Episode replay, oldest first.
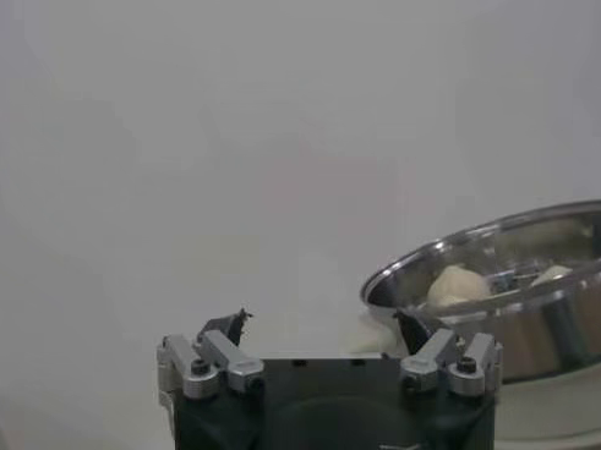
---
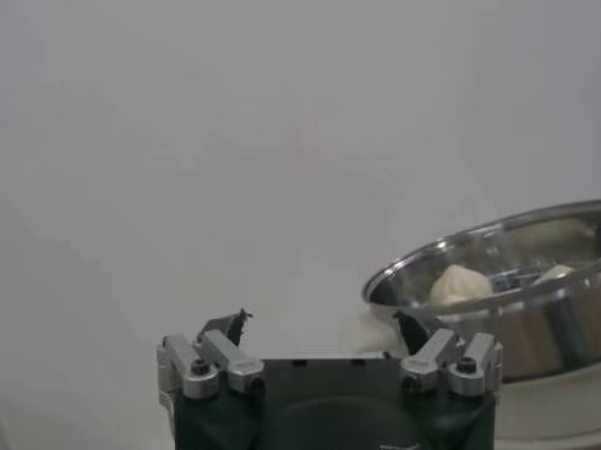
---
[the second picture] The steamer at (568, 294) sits 308 mm from the camera.
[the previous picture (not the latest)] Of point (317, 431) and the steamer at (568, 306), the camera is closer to point (317, 431).
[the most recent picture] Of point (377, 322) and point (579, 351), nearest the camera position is point (579, 351).
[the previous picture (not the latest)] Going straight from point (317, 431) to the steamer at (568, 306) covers 268 mm.
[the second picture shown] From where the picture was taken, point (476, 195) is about 726 mm away.
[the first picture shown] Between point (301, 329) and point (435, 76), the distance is 510 mm.
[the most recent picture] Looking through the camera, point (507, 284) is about 507 mm away.
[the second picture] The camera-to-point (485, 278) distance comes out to 501 mm.
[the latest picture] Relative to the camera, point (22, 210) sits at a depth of 666 mm.
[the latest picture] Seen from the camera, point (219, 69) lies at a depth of 683 mm.
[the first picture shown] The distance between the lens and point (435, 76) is 716 mm.
